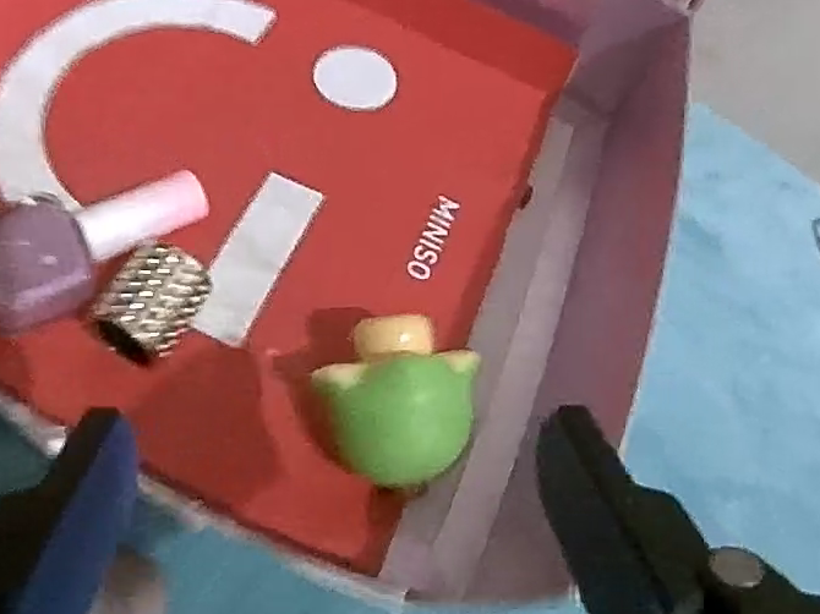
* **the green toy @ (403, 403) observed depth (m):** 0.19
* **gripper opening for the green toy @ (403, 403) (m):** 0.04
